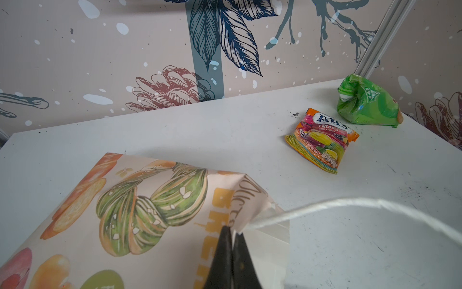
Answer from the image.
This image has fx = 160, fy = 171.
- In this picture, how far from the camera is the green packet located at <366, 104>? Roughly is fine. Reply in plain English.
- The depth of the green packet located at <366, 104> is 40 cm.
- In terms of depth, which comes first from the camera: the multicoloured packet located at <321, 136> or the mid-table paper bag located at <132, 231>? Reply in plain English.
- Of the mid-table paper bag located at <132, 231> and the multicoloured packet located at <321, 136>, the one nearer the lens is the mid-table paper bag.
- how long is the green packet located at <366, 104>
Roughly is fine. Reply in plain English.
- Based on the photo, the length of the green packet located at <366, 104> is estimated at 20 cm.
